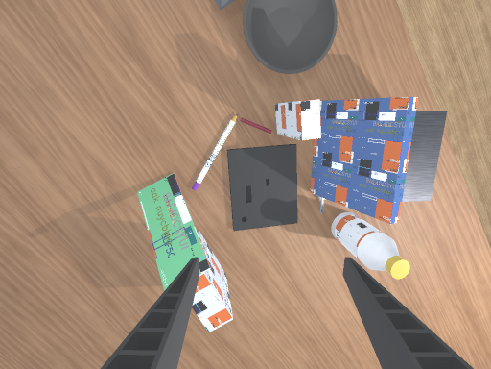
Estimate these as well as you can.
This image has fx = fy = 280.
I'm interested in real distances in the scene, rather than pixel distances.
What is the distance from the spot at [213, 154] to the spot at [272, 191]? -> 12.3cm
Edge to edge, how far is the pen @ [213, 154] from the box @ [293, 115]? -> 6.5cm
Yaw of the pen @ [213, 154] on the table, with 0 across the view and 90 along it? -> 59 deg
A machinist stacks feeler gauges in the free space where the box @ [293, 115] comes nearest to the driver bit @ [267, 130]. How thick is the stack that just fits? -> 0.9cm
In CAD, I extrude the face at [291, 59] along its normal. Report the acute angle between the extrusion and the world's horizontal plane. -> 59 deg
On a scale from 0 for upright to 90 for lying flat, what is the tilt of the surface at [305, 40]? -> 64 deg
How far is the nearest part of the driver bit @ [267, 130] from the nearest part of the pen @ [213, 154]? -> 0.7cm
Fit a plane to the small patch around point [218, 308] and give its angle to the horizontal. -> 1 deg
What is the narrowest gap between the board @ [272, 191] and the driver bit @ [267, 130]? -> 2.1cm
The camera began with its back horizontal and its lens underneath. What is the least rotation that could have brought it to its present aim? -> 17 deg
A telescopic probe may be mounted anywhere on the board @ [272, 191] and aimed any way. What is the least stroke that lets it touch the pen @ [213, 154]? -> 1.0cm
